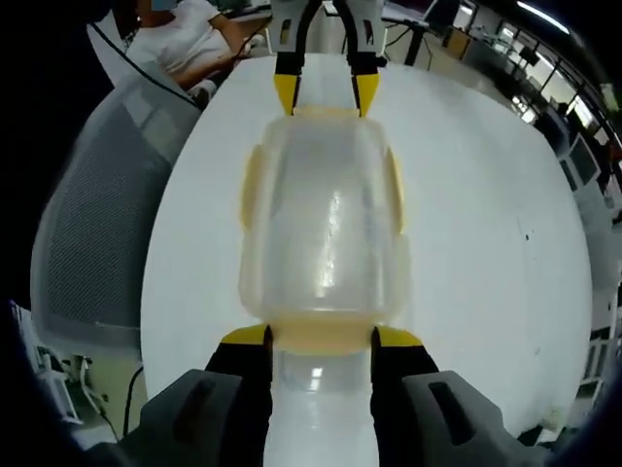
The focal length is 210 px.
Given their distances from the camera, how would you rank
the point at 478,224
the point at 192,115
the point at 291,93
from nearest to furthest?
the point at 291,93 < the point at 478,224 < the point at 192,115

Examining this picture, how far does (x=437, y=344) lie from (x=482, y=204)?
0.680 feet

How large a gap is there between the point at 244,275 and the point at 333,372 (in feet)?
0.420

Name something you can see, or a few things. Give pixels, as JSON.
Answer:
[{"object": "container", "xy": [324, 229]}]

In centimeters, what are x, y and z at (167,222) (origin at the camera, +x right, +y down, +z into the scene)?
(-20.0, -1.9, 21.7)

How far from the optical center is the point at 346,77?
1.070ft

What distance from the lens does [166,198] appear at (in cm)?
22.9

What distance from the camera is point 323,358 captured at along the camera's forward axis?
0.172 meters

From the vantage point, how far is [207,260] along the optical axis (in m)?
0.202

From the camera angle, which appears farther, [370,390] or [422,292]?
[422,292]

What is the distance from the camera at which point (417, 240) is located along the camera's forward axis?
0.695ft

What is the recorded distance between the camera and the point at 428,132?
27.4 centimetres

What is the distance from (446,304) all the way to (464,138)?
0.978 ft

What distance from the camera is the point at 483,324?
0.582 ft

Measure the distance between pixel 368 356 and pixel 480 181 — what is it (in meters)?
0.302

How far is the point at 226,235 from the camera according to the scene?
0.694 ft

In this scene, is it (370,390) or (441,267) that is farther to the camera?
(441,267)

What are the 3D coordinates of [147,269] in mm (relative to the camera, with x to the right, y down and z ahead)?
(-224, 44, 196)
